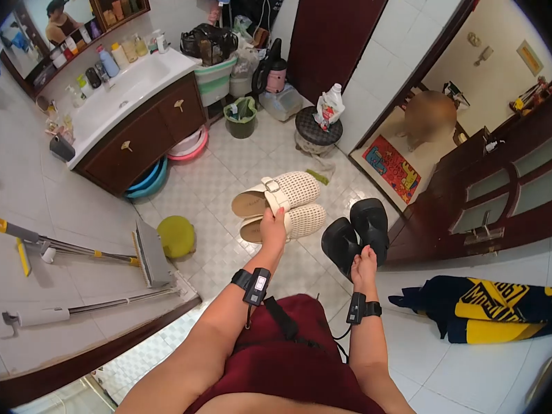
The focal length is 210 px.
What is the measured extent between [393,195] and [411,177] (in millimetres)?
306

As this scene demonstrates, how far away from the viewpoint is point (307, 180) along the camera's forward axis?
22.39 inches

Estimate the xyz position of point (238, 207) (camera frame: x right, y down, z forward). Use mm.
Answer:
(-101, 1, 572)

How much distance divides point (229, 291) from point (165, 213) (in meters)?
1.25

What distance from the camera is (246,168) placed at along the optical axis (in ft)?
5.05

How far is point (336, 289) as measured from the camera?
1.26m

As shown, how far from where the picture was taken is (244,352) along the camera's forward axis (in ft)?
0.88

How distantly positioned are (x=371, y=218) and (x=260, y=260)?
1.100 ft

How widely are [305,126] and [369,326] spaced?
122.0cm

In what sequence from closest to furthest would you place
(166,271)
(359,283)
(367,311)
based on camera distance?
1. (367,311)
2. (359,283)
3. (166,271)

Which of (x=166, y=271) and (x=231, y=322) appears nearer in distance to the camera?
(x=231, y=322)

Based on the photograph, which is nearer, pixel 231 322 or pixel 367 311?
pixel 231 322

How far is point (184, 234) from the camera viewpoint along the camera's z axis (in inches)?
50.38

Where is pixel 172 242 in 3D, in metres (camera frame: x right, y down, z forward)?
(-0.677, 0.233, 1.258)

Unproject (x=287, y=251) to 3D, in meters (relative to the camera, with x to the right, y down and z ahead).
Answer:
(0.080, 0.302, 1.419)

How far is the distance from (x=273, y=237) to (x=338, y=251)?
0.833 ft

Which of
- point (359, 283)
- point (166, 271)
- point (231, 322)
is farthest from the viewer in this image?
point (166, 271)

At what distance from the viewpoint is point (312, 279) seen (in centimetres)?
133.1

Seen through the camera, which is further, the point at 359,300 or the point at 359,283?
the point at 359,283

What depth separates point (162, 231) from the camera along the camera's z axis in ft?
4.12

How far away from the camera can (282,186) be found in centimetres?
54.9

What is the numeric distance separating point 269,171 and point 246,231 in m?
1.01

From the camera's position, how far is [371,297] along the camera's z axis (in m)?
0.43
